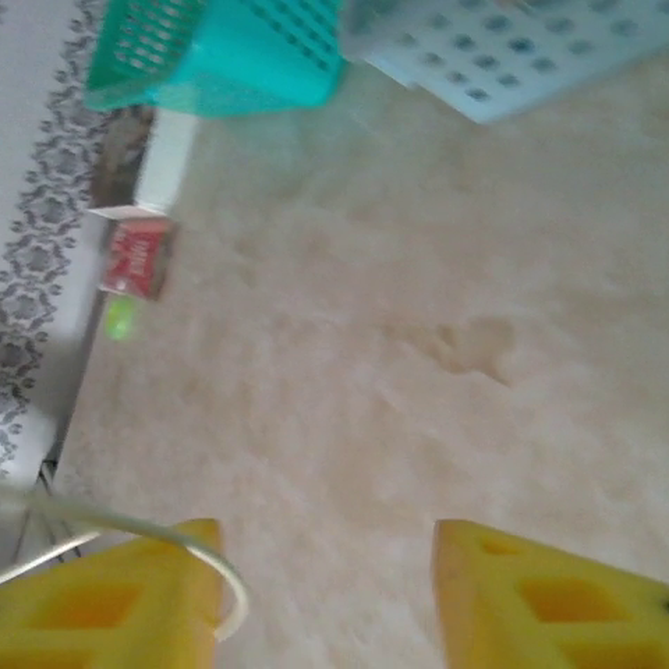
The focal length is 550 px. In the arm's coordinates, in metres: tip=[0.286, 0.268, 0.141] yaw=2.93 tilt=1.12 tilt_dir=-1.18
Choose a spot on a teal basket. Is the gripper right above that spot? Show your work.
Teal basket: at (194, 56)
Going straight down, the gripper lands at: (639, 549)
Gap right in the image ≈ -0.120 m
Gap up in the image ≈ 0.234 m
Image right, in the arm's axes = (cos(yaw), sin(yaw)) = (cos(2.93), sin(2.93)) = (-0.978, 0.210)
Image up, in the arm's axes = (-sin(yaw), cos(yaw)) = (-0.210, -0.978)
Move = gap right · image right + gap up · image up = -0.120 · (-0.978, 0.210) + 0.234 · (-0.210, -0.978) = (0.068, -0.254) m
New position = tip + move = (0.286, 0.268) + (0.068, -0.254) = (0.354, 0.014) m
Length of the move = √(0.068² + (-0.254)²) = 0.263 m
Lined up (within 0.02 m)? 0.263 ≥ 0.02, so no
